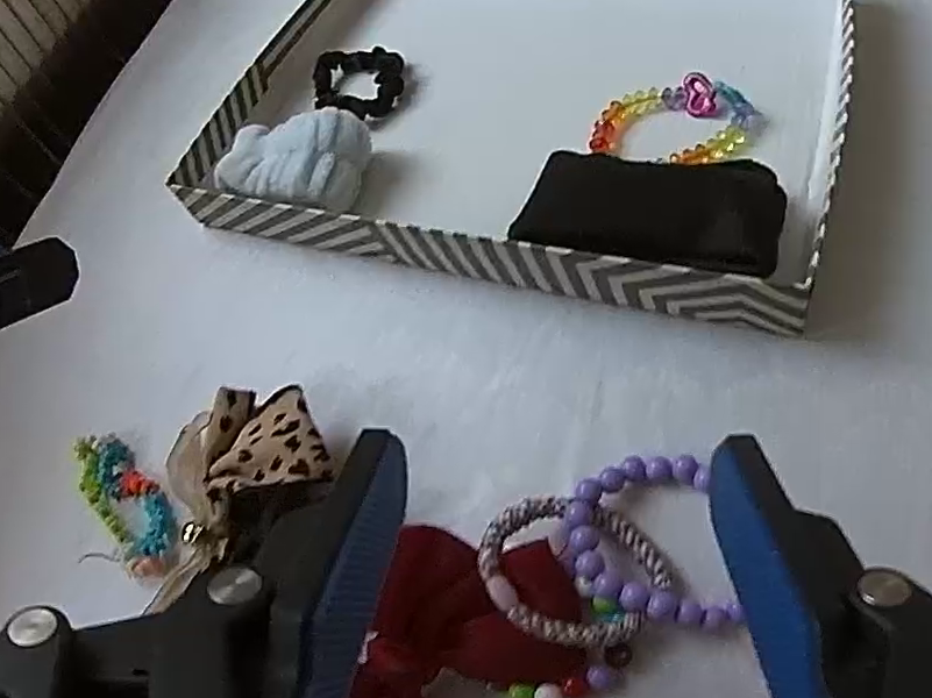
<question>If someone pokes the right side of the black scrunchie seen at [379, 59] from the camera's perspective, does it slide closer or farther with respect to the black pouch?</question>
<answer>Farther.</answer>
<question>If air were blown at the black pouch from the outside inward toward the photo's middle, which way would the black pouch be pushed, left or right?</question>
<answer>Left.</answer>
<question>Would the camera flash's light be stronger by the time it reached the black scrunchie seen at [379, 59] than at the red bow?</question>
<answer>No.</answer>
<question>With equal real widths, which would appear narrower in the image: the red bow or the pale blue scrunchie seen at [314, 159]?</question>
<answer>The pale blue scrunchie.</answer>
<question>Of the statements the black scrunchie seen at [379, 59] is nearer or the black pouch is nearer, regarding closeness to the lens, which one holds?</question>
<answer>The black pouch is nearer.</answer>
